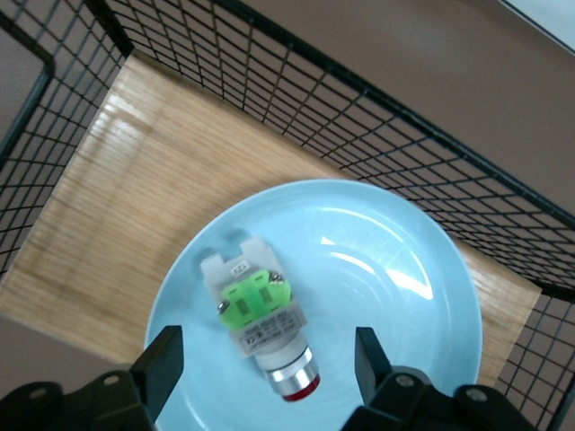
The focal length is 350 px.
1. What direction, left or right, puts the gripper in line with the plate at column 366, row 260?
right
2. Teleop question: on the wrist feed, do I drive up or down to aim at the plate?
up
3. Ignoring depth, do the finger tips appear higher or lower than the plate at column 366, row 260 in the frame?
lower
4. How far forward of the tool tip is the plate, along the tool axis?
approx. 4.1 centimetres
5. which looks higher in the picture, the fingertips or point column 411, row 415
the fingertips
